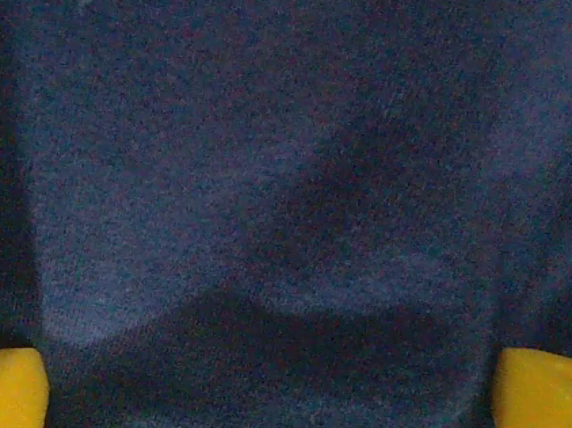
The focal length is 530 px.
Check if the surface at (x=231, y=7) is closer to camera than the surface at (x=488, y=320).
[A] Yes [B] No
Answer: [A]
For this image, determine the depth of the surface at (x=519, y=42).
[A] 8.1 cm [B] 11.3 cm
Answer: [A]
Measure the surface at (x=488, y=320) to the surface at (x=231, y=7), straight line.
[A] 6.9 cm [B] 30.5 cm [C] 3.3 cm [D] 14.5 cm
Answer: [A]
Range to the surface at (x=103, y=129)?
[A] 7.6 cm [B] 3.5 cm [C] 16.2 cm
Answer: [A]
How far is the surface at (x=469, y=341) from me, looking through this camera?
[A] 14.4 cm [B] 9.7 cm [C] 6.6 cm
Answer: [B]
